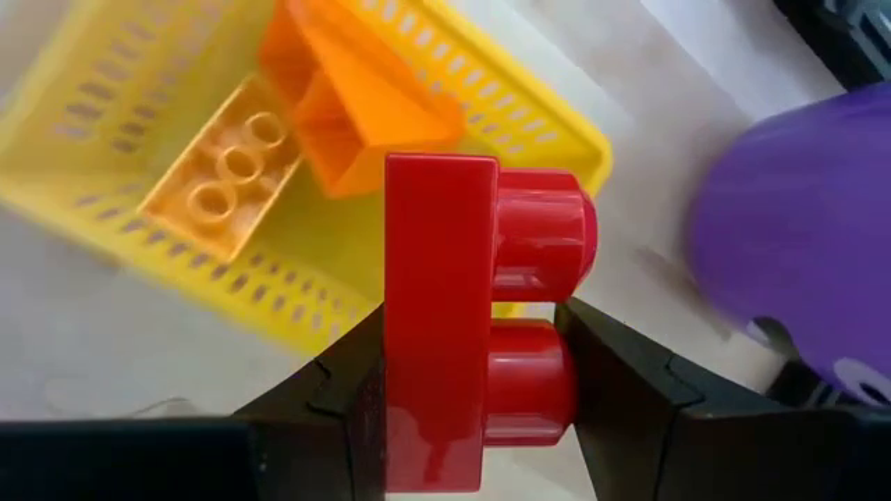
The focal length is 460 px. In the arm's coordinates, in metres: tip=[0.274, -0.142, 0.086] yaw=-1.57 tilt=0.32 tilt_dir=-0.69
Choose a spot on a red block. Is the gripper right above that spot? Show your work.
Red block: at (467, 327)
Going straight down, the gripper lands at: (486, 325)
Error right in the image ≈ -0.013 m
Error up in the image ≈ 0.008 m
Image right, in the arm's axes = (cos(yaw), sin(yaw)) = (cos(-1.57), sin(-1.57)) = (0.001, -1.000)
Image up, in the arm's axes = (-sin(yaw), cos(yaw)) = (1.000, 0.001)
Move = error right × image right + error up × image up = -0.013 × (0.001, -1.000) + 0.008 × (1.000, 0.001) = (0.008, 0.013) m
Target = tip + move = (0.274, -0.142) + (0.008, 0.013) = (0.282, -0.129) m
Distance to move = √(0.008² + 0.013²) = 0.015 m
Lined up (within 0.02 m)? 0.015 < 0.02, so yes
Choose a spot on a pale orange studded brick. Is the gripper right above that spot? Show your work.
Pale orange studded brick: at (222, 176)
Going straight down, the gripper lands at: (486, 325)
Error right in the image ≈ -0.072 m
Error up in the image ≈ 0.037 m
Image right, in the arm's axes = (cos(yaw), sin(yaw)) = (cos(-1.57), sin(-1.57)) = (0.001, -1.000)
Image up, in the arm's axes = (-sin(yaw), cos(yaw)) = (1.000, 0.001)
Move = error right × image right + error up × image up = -0.072 × (0.001, -1.000) + 0.037 × (1.000, 0.001) = (0.037, 0.072) m
Target = tip + move = (0.274, -0.142) + (0.037, 0.072) = (0.311, -0.070) m
Distance to move = √(0.037² + 0.072²) = 0.081 m
Lined up (within 0.02 m)? 0.081 ≥ 0.02, so no
